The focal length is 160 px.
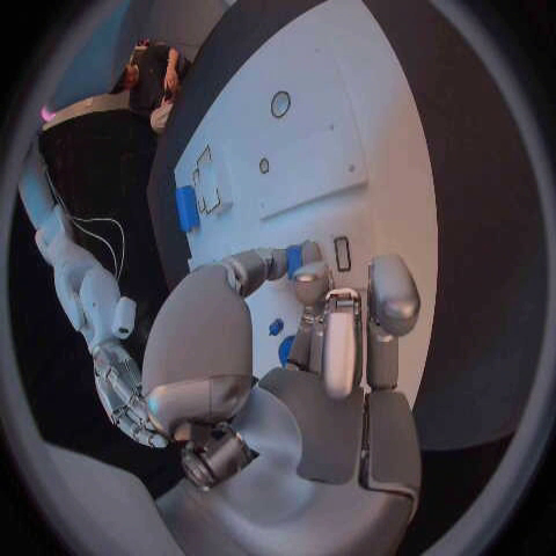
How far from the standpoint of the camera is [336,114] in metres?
0.094

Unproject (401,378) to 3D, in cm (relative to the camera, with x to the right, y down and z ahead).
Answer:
(13.0, 8.8, 12.7)

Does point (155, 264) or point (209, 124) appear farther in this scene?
point (155, 264)

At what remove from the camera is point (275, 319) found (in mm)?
202

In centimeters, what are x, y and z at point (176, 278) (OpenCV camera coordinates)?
(-33.9, 0.5, 44.7)

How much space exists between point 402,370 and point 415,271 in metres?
0.087

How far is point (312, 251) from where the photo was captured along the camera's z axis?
4.93 inches

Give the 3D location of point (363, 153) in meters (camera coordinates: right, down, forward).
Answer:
(0.061, -0.074, 0.095)

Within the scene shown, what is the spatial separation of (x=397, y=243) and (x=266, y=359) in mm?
223

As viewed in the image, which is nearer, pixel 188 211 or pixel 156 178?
pixel 188 211

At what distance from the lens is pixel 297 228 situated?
0.145m

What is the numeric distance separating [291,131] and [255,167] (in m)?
0.051

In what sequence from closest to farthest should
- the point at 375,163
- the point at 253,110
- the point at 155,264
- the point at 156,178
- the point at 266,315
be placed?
the point at 375,163, the point at 253,110, the point at 266,315, the point at 156,178, the point at 155,264

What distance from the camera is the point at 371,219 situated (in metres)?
0.107

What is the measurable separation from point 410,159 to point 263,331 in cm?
23.1

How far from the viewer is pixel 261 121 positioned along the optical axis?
0.430ft

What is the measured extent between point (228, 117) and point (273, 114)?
78 mm

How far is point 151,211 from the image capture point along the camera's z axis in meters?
0.496

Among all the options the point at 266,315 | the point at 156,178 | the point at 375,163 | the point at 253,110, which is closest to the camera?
the point at 375,163

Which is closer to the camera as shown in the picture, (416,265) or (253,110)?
(416,265)

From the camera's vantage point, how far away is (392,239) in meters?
0.102

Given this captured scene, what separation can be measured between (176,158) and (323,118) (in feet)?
1.083

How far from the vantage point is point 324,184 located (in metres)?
0.117
